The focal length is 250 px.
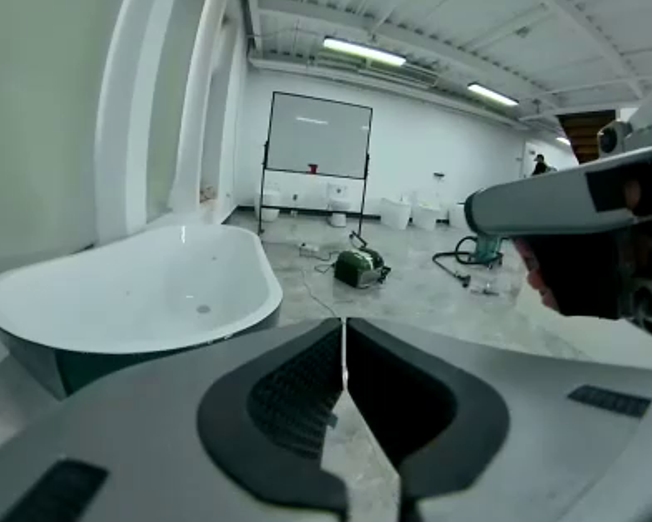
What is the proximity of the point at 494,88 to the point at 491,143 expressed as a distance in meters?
1.459

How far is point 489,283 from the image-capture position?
2319 millimetres

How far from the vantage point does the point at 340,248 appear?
309.6 cm

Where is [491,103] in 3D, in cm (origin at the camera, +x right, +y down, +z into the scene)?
(340.4, -304.4, 382.4)

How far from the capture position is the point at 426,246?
3.495 metres

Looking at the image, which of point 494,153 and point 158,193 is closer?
point 158,193

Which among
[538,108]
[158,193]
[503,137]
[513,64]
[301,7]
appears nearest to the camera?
[158,193]

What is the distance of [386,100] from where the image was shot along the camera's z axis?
3.847 metres

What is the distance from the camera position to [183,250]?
4.384ft

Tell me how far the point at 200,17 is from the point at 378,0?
1953mm

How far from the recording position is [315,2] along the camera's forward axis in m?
1.986

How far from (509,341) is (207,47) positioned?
3.228 metres

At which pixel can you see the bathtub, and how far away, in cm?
[130,300], 97.0 cm

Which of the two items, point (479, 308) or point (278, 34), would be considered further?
point (278, 34)

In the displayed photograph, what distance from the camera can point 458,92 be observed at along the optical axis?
375.2cm

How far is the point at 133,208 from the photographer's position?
110.1cm

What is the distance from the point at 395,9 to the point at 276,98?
181.1 centimetres

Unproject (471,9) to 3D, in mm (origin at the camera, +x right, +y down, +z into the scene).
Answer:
(1613, -2672, 1605)
